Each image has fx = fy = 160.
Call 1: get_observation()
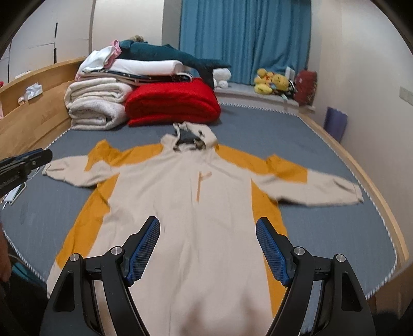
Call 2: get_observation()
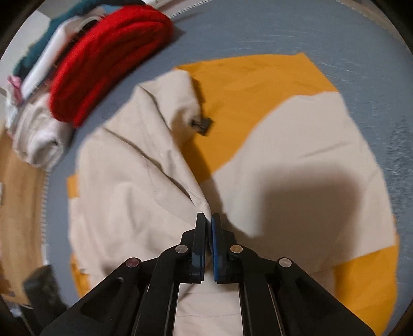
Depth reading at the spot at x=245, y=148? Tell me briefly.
Looks like 14.4 cm.
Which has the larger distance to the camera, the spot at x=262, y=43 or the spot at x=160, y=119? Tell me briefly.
The spot at x=262, y=43 is the more distant one.
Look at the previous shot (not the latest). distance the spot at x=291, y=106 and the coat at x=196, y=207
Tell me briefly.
I get 134.3 cm.
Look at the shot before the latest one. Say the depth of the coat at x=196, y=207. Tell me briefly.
Depth: 43.4 cm.
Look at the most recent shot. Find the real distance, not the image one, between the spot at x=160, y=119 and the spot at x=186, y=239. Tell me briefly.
About 12.6 cm.
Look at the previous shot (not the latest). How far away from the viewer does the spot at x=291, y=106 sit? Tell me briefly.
Looks like 123.6 cm.
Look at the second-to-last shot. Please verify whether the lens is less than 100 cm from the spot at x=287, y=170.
yes
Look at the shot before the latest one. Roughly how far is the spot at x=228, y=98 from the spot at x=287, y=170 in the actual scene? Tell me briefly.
Close to 96.3 cm.
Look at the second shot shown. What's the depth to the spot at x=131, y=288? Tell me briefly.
5.1 cm, roughly.
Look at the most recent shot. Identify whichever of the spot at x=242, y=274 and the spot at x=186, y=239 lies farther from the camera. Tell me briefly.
The spot at x=186, y=239 is the more distant one.
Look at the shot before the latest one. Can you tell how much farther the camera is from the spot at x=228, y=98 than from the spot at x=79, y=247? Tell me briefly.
Depth difference is 98.5 cm.
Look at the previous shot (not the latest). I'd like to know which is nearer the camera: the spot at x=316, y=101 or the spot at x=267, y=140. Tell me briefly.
Closer: the spot at x=267, y=140
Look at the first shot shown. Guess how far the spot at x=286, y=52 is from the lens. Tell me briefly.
The depth is 137.7 cm.
